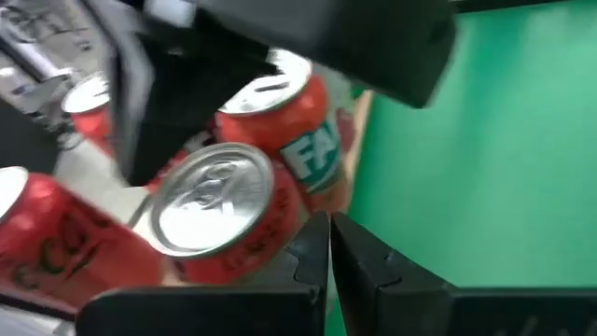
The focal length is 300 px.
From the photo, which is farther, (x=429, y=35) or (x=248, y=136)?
(x=248, y=136)

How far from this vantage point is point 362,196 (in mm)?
296

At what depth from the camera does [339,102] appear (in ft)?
0.742

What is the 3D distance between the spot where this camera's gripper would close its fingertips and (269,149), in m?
0.063

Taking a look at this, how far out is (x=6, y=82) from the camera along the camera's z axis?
8.516ft

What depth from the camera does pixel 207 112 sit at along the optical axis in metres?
0.124

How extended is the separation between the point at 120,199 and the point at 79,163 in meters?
0.614

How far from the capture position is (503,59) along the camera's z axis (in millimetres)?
357

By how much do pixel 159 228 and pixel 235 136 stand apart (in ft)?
0.200

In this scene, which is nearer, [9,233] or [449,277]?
[9,233]

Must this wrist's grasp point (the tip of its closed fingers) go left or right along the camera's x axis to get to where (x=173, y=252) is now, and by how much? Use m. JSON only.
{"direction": "left", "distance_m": 0.056}

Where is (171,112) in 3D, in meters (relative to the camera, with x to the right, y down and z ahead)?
(-0.049, -0.022, 0.113)

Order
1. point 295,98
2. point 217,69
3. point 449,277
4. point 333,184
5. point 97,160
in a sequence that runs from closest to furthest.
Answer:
point 217,69, point 295,98, point 333,184, point 449,277, point 97,160

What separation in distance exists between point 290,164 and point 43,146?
2.539 metres

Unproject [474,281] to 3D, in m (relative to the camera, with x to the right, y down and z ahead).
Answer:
(0.131, 0.084, 0.225)

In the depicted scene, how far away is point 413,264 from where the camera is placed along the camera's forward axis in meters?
0.066

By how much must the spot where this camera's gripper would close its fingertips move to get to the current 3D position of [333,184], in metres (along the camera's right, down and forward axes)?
(0.011, -0.010, 0.090)

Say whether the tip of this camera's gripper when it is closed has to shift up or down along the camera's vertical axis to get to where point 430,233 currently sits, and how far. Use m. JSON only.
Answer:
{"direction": "down", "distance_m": 0.035}

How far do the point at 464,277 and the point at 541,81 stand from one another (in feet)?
0.790

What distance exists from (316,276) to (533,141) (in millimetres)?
313

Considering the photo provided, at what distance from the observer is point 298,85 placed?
0.152m

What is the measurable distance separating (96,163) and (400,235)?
86.88 inches

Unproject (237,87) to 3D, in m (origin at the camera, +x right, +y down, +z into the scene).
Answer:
(-0.026, -0.034, 0.124)

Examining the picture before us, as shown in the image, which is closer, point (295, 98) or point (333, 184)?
point (295, 98)

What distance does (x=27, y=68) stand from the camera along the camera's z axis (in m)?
2.574

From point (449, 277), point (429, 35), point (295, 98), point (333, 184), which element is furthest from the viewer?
point (449, 277)

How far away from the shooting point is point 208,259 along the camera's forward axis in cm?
10.6
